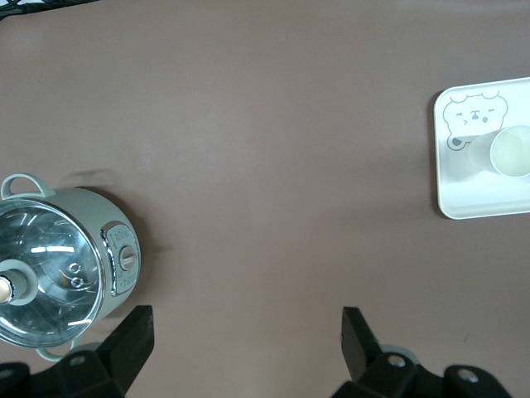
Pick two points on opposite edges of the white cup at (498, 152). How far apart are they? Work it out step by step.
Physical size ≈ 6.8 cm
Edge pixels: (498, 130), (498, 173)
Size in the image = 173 − 130 = 43 px
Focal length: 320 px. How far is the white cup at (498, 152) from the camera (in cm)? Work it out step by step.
Depth = focal length × physical size ÷ size in the image = 320 × 6.8 ÷ 43 = 50.6 cm
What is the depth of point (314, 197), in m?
0.576
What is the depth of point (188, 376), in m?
0.645
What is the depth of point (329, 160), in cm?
56.5
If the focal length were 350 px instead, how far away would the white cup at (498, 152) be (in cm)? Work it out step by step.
Depth = focal length × physical size ÷ size in the image = 350 × 6.8 ÷ 43 = 55.3 cm
